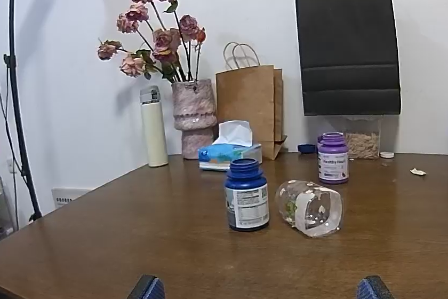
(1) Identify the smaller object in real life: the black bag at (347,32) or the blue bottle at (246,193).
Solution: blue bottle
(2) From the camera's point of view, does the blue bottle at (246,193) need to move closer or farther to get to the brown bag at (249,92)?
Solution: farther
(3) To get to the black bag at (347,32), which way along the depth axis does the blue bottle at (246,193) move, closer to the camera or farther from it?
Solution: farther
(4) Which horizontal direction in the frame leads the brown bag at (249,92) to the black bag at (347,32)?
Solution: right
